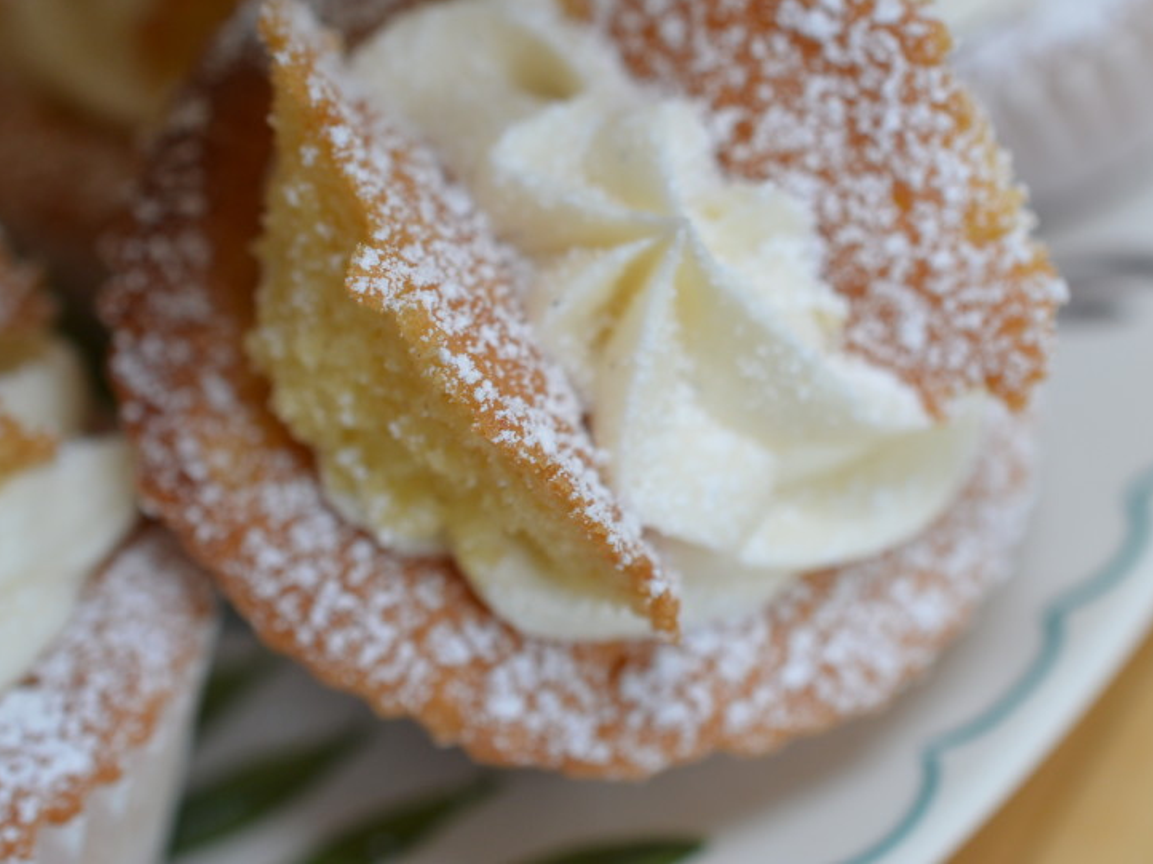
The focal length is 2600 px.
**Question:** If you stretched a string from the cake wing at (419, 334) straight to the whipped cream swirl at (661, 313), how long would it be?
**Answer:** Around 0.022 m.

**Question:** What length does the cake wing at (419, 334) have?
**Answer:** Estimated 0.049 m.

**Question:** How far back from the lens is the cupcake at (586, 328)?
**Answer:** Approximately 0.184 m.

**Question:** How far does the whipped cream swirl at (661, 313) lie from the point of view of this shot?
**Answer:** That's 0.181 m.

